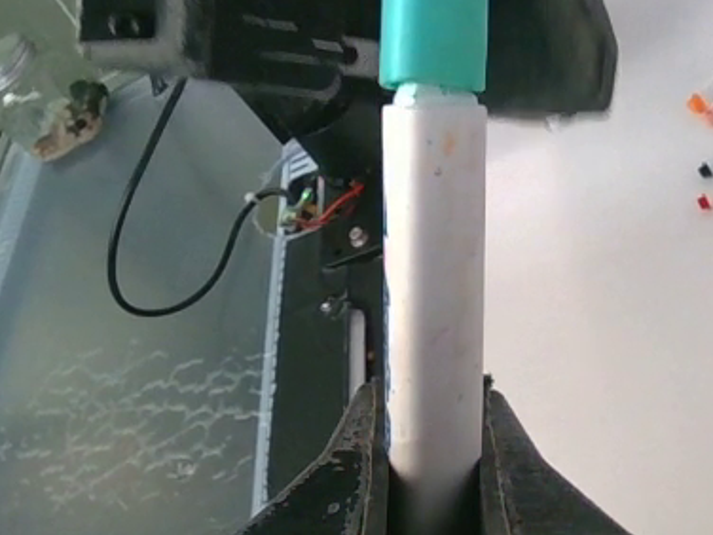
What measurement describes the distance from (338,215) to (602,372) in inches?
9.91

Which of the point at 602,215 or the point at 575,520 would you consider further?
the point at 602,215

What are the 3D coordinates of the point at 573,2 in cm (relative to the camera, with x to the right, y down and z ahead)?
(4.2, -5.1, 15.8)

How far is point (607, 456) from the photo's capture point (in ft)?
1.331

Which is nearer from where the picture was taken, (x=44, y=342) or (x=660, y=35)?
(x=660, y=35)

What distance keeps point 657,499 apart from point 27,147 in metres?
0.798

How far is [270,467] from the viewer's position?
1.702ft

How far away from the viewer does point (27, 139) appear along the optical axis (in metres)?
0.939

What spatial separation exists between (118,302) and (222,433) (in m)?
0.193

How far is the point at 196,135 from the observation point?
0.810m

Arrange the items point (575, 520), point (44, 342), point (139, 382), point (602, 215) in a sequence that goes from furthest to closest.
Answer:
point (44, 342), point (139, 382), point (602, 215), point (575, 520)

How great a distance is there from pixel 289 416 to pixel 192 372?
0.365 ft

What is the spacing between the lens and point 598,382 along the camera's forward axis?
1.421ft

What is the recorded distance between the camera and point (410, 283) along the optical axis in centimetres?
9.3

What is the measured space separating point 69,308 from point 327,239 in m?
0.279

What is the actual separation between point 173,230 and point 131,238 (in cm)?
5.5

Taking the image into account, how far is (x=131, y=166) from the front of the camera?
0.842 m

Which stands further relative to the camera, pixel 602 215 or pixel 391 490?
pixel 602 215

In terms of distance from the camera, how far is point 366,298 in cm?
56.1

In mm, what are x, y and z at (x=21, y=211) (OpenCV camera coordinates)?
(-351, -58, 913)

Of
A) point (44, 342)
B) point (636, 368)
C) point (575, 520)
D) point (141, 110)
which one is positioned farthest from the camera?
point (141, 110)

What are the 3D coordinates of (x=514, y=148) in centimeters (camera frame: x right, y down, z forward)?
(11.2, -8.3, 57.3)

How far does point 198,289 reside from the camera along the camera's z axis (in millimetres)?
668
